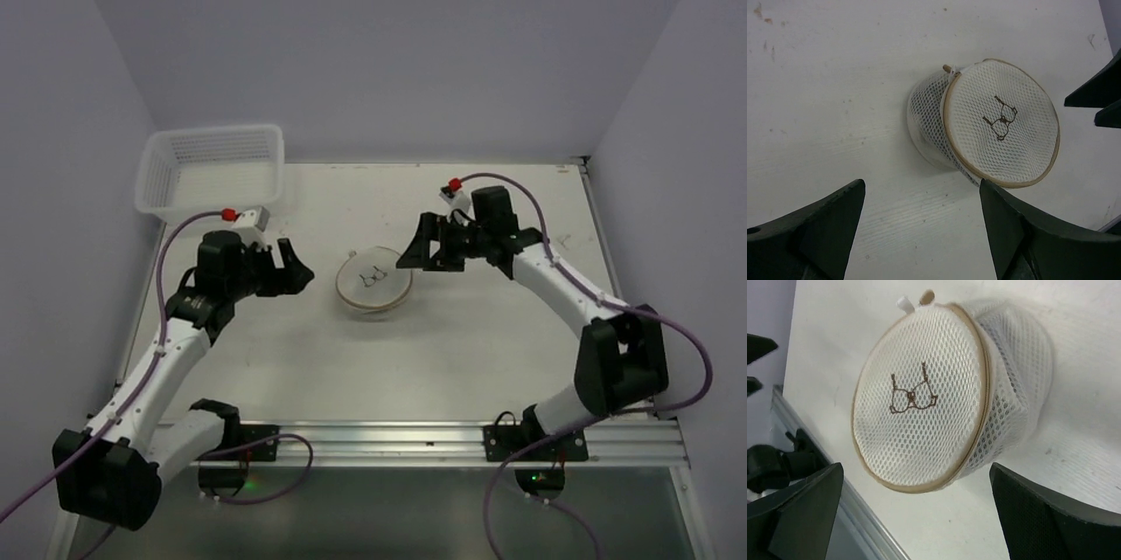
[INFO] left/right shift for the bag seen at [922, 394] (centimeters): right: 0.6
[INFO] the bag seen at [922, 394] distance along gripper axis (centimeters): 7.1
